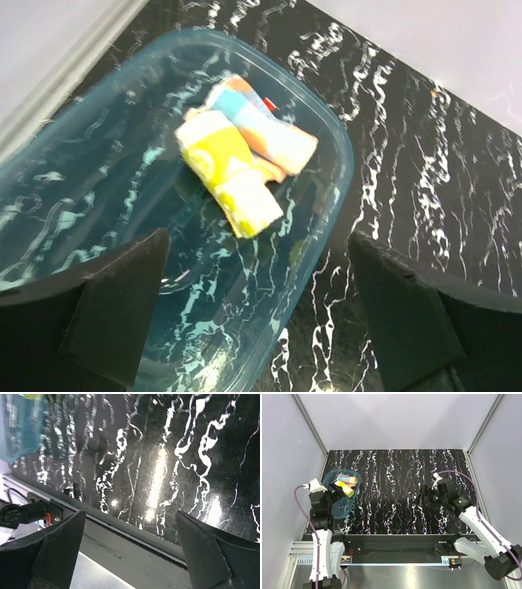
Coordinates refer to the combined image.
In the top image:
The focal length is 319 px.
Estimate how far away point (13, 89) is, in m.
0.331
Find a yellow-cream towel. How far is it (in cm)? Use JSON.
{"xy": [228, 176], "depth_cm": 31.2}
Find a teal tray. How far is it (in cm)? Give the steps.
Location: (89, 155)
Edge pixels: (59, 116), (297, 299)
Apparent span = sqrt((297 - 59)^2 + (299 - 116)^2) = 300 px
Real span ≈ 32.8 cm
Depth = focal length * real span / apparent span = 319 * 32.8 / 300 = 34.9 cm
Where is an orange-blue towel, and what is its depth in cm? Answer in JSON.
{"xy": [265, 131], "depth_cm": 34.9}
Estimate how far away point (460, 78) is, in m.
0.591
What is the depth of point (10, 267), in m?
0.279
